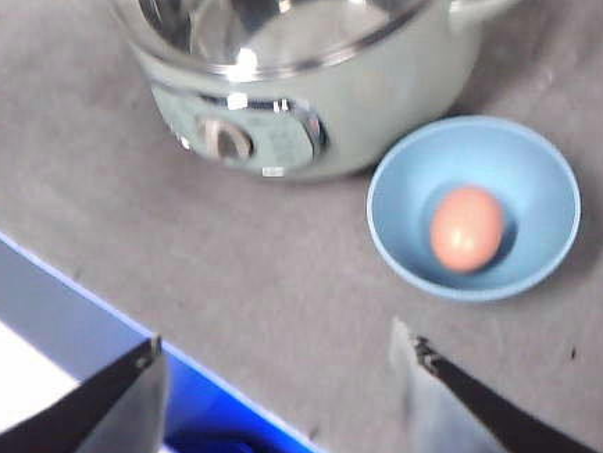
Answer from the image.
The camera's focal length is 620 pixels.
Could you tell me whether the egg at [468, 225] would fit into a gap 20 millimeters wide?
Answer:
no
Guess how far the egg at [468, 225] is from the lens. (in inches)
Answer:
15.0 inches
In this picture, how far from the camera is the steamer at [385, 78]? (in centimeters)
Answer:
36.2 centimeters
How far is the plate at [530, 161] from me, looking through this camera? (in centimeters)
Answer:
38.9 centimeters
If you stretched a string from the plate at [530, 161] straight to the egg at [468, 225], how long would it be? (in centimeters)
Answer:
5.6 centimeters
